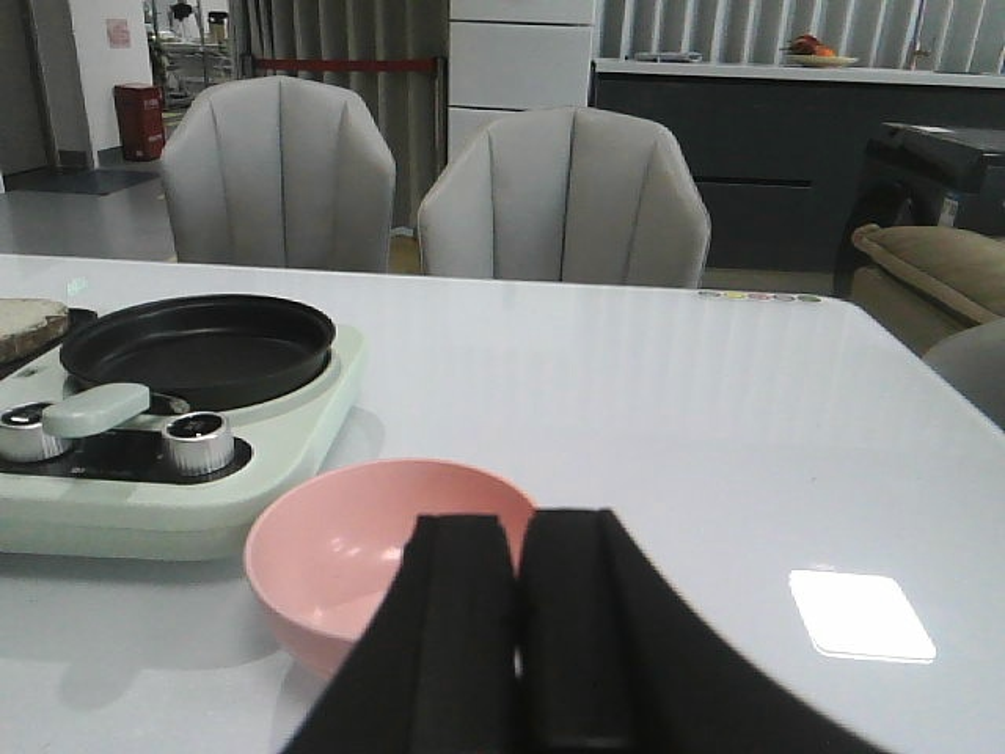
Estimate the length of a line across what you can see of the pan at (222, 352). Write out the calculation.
Real size: about 16.1 cm
Edges: (60, 352), (328, 352)
Size in pixels = 328 - 60 = 268 px
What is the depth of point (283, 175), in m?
1.771
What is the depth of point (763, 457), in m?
0.542
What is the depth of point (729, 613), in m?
0.393
